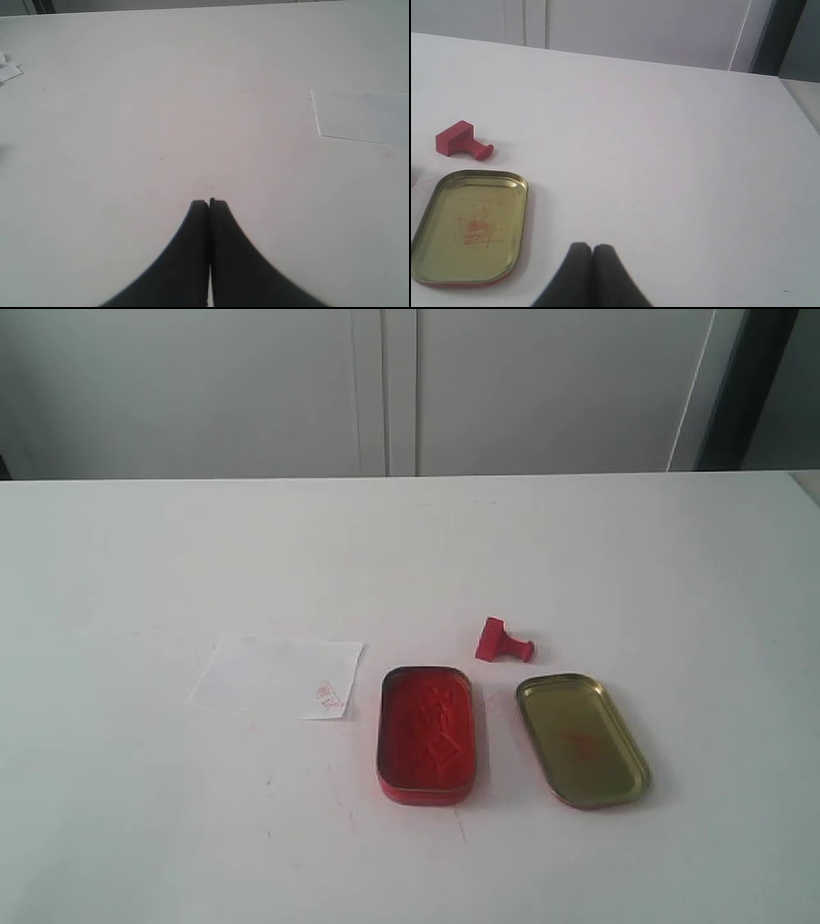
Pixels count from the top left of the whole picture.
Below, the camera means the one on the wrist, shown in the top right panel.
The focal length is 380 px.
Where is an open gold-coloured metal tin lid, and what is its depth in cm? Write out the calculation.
Location: (469, 226)
Opposite edges: (420, 223), (522, 233)
Size in the image = sqrt((522 - 420)**2 + (233 - 223)**2) = 102 px
Actual size ~ 9.2 cm
Distance = focal length * actual size / size in the image = 380 * 9.2 / 102 = 34.3 cm
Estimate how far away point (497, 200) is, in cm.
37.5
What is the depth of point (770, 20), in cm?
70.3
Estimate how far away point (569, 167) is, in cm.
42.6
